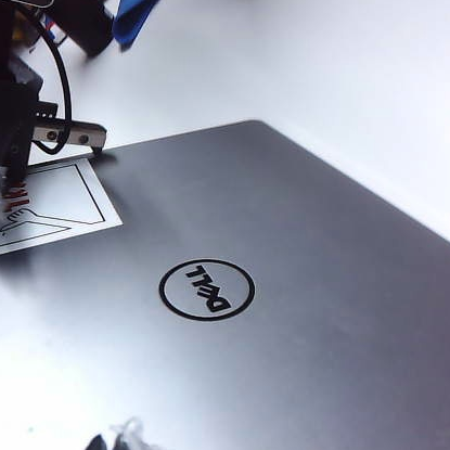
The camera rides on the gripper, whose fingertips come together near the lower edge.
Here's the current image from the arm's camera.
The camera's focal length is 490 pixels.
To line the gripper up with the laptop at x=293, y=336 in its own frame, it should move 6.4 centimetres right and 5.8 centimetres down.
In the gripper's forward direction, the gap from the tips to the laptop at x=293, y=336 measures 9.4 centimetres.
